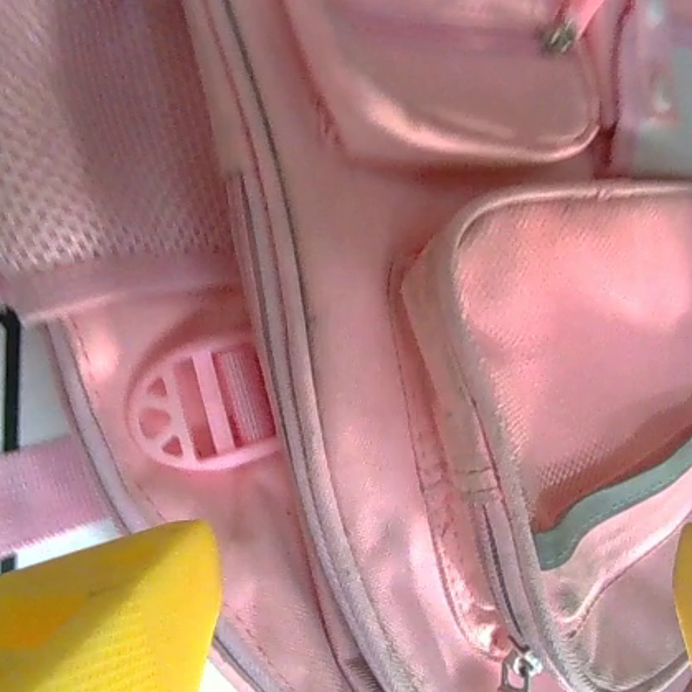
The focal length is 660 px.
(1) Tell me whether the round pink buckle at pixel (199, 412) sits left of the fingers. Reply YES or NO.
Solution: YES
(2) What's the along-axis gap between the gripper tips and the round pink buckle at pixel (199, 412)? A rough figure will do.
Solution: 67 mm.
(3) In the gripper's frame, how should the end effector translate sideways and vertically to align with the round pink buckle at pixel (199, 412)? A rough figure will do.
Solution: 61 mm left; 22 mm down.
